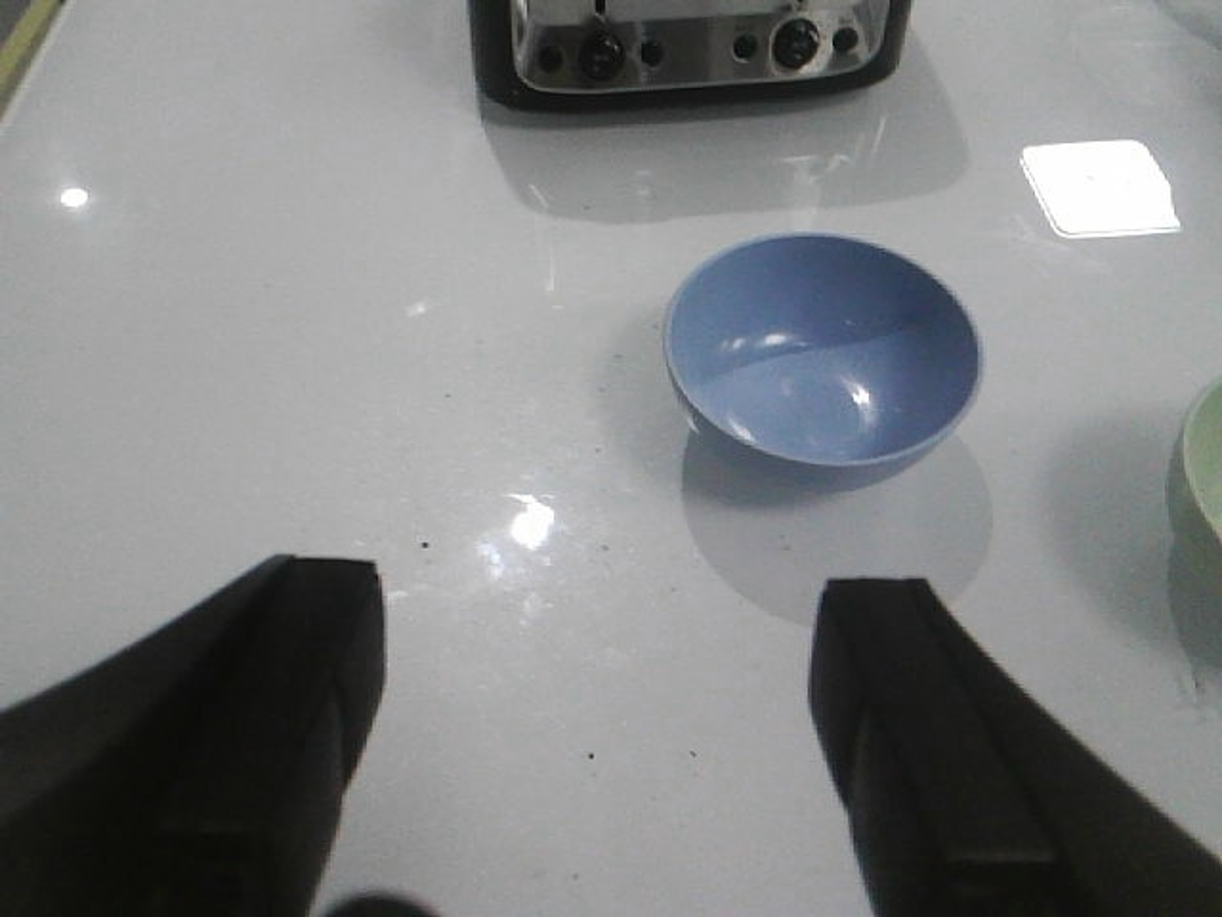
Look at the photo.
Planning a pinch grasp on the blue bowl at pixel column 825, row 362: how wide is it? Answer in mm. No need to be exact. Answer in JSON.
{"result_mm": 132}
